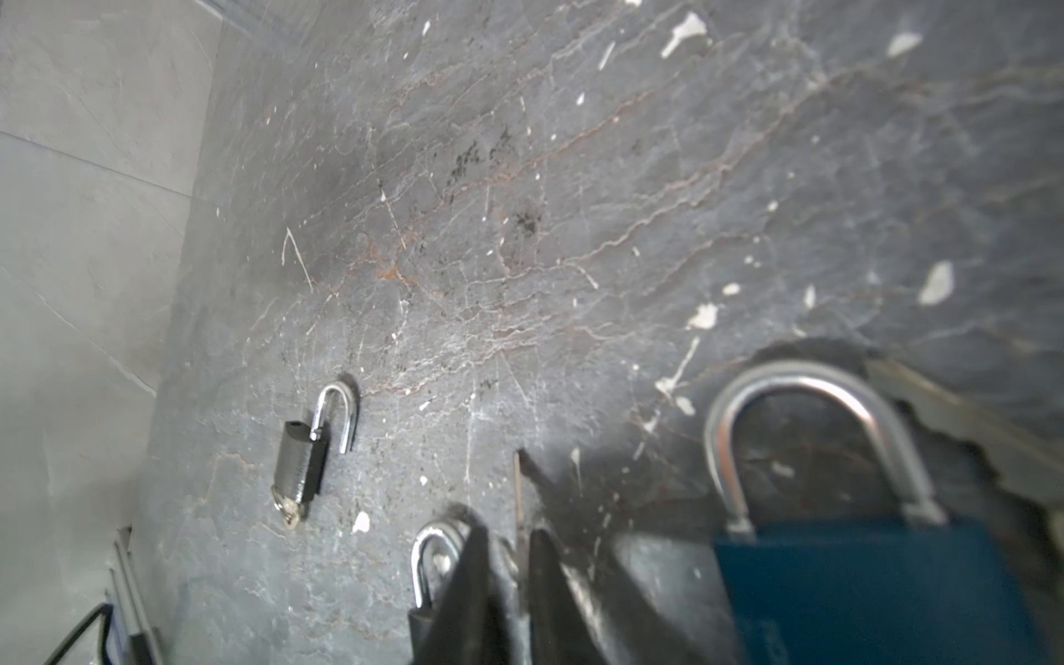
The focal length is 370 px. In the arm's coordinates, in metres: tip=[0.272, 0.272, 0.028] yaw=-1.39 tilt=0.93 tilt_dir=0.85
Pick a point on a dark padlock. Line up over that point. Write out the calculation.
Dark padlock: pixel (445, 532)
Where the gripper would land: (542, 530)
Gap right in the picture ~ -0.040 m
Gap up in the picture ~ -0.007 m
Picture right, in the arm's axes = (cos(yaw), sin(yaw)) = (cos(-1.39), sin(-1.39)) = (0.180, -0.984)
Picture up, in the arm's axes = (-sin(yaw), cos(yaw)) = (0.984, 0.180)
Move = gap right * picture right + gap up * picture up = -0.040 * (0.180, -0.984) + (-0.007) * (0.984, 0.180) = (-0.014, 0.038) m
Target = tip + move = (0.272, 0.272) + (-0.014, 0.038) = (0.258, 0.310) m
Length of the move = sqrt((-0.014)**2 + 0.038**2) = 0.040 m
Lined up before moving (within 0.02 m)? 0.040 >= 0.02, so no
